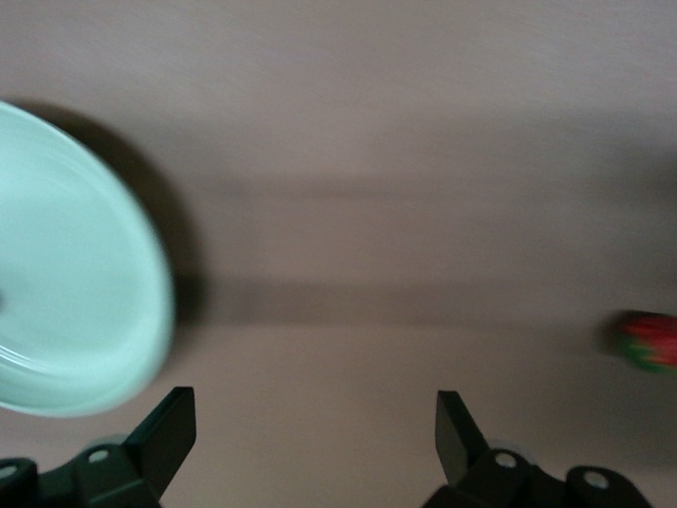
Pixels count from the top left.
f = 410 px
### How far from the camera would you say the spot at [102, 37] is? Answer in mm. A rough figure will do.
The spot at [102, 37] is at a depth of 211 mm.

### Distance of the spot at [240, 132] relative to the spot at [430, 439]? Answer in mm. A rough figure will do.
The distance separating the spot at [430, 439] and the spot at [240, 132] is roughly 238 mm.

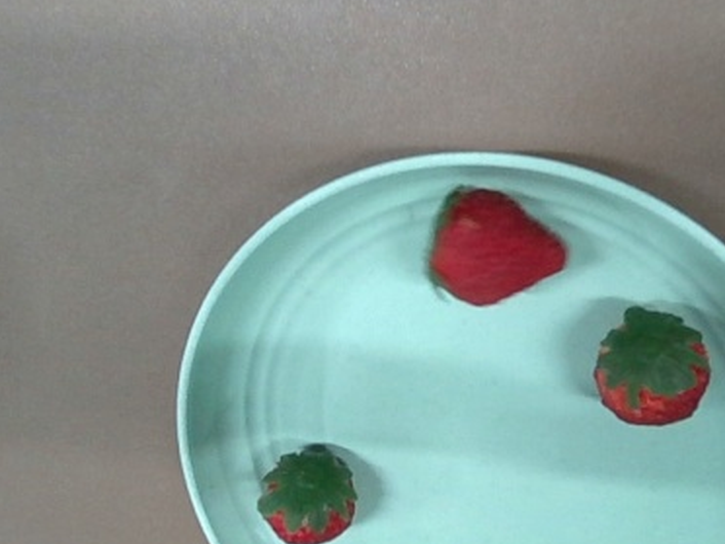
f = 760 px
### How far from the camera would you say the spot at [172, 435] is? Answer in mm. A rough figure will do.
The spot at [172, 435] is at a depth of 285 mm.

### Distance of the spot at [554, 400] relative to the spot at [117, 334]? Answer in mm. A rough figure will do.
The distance separating the spot at [117, 334] and the spot at [554, 400] is roughly 155 mm.

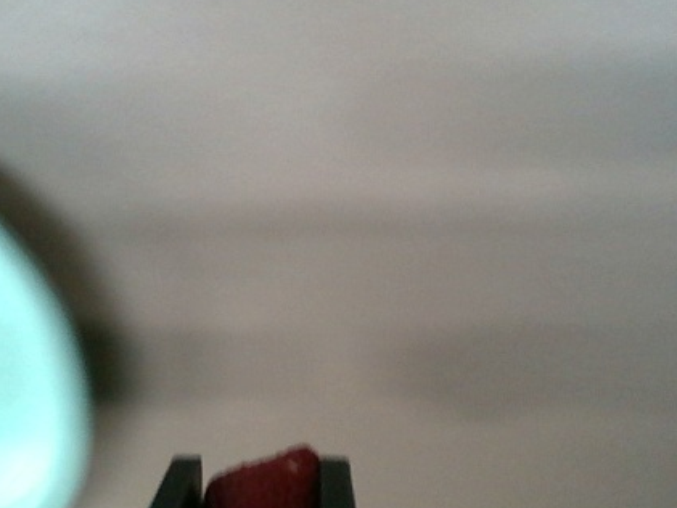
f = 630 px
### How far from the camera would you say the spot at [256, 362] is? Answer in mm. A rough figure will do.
The spot at [256, 362] is at a depth of 243 mm.

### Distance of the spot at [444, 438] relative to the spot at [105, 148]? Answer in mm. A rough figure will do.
The distance separating the spot at [105, 148] and the spot at [444, 438] is roughly 171 mm.

